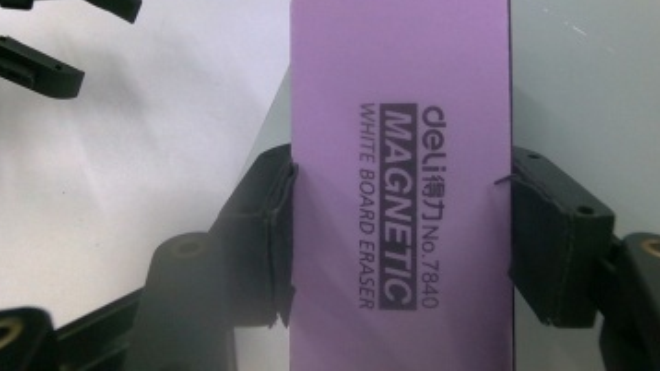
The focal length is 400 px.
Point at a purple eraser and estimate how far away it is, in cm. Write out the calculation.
Location: (402, 301)
Opposite edges: (301, 167), (509, 167)
Apparent size = 509 − 301 = 208 px
Physical size ≈ 4.6 cm
Depth = focal length × physical size / apparent size = 400 × 4.6 / 208 = 8.8 cm
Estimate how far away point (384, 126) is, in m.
0.089
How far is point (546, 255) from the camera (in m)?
0.075
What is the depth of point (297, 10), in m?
0.092
